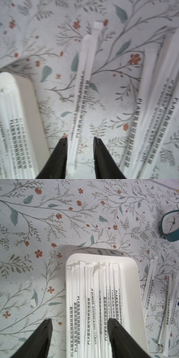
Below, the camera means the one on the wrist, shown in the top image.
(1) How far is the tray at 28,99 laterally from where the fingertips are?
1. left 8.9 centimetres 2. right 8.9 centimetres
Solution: 1. left 8.9 centimetres
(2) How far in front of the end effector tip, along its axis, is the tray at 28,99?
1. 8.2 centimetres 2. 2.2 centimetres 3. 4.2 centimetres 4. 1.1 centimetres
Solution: 1. 8.2 centimetres
